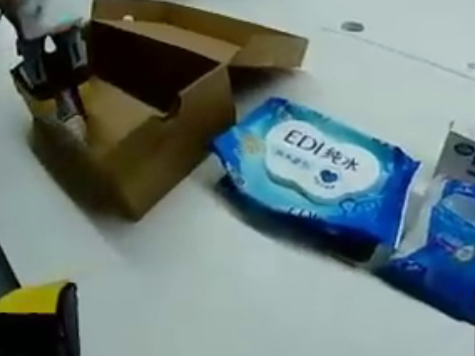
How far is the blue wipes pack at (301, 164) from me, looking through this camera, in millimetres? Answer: ~308 mm
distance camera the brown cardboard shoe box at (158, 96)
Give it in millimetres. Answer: ~446 mm
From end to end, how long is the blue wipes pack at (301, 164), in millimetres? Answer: ~173 mm
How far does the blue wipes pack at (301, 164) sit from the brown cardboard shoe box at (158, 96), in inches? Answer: ~9.3 in
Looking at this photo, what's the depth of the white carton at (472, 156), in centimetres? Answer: ~28.8 cm
